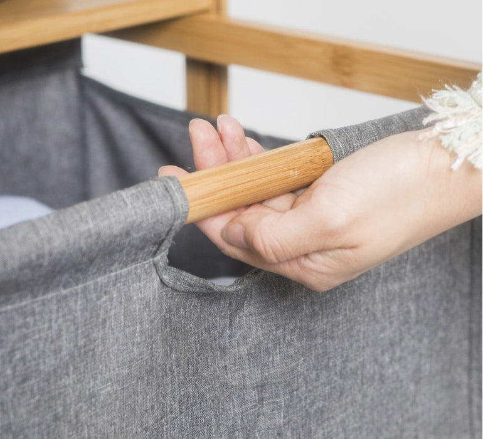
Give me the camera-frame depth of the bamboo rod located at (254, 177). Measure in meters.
About 0.526 meters.

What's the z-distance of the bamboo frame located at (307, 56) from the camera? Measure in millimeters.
Roughly 855 millimeters from the viewpoint.

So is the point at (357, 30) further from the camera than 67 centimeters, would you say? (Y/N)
Y

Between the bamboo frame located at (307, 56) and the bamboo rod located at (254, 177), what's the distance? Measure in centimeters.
It's about 35.5 centimeters.

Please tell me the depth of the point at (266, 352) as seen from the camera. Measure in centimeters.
Roughly 58.4 centimeters.

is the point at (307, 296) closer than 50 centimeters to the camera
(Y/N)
N

